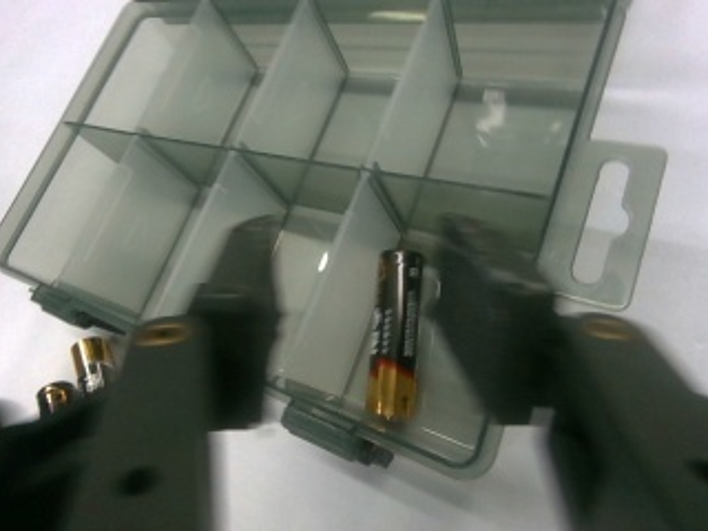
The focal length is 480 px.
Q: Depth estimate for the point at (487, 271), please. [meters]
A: 0.082 meters
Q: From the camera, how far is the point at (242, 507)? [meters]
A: 0.154 meters
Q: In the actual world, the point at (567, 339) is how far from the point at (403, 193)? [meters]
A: 0.075 meters
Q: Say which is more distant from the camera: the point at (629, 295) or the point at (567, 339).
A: the point at (629, 295)
